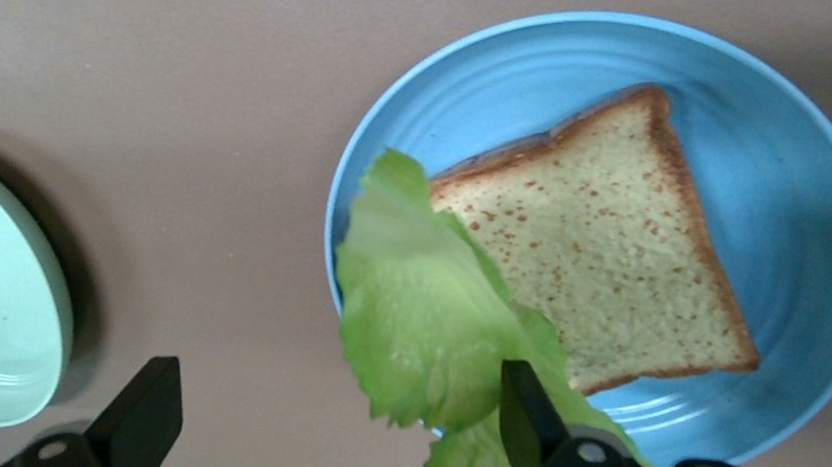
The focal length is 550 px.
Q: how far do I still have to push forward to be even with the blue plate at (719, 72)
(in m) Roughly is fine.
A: approx. 0.03 m
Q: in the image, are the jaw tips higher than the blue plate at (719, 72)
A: no
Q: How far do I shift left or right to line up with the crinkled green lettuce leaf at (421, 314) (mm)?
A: right 22 mm
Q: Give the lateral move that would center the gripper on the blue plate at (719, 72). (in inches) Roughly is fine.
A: right 5 in
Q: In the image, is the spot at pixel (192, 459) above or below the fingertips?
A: below
